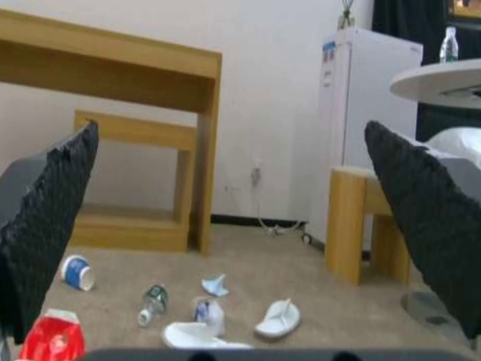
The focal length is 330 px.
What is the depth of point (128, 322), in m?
1.011
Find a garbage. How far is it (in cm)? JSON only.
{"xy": [77, 272], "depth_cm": 116.4}
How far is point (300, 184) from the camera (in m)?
2.555
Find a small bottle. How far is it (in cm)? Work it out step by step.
Position in the image: (155, 299)
Edge pixels: (149, 322), (159, 285)
Size in the image = √((159 − 149)² + (322 − 285)²) = 38 px
Actual size ≈ 11.8 cm
Distance from the camera = focal length × actual size ÷ size in the image = 330 × 11.8 ÷ 38 = 102.5 cm
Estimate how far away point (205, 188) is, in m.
1.709
